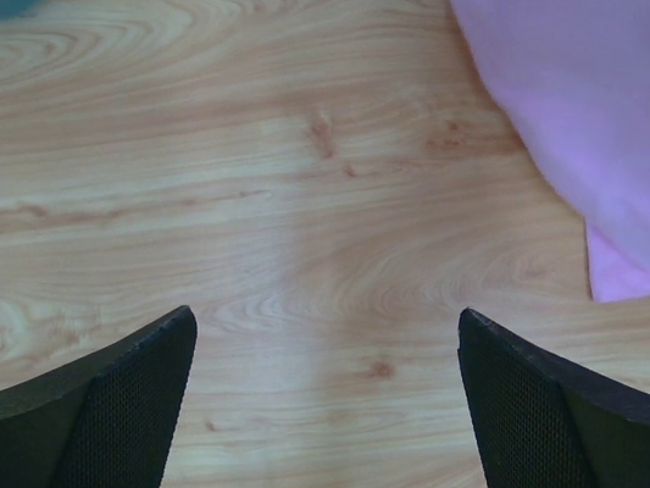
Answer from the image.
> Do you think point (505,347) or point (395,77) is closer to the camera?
point (505,347)
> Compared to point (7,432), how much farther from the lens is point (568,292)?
approximately 267 millimetres
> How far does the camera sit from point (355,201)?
approximately 333 millimetres
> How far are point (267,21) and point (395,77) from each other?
approximately 96 millimetres
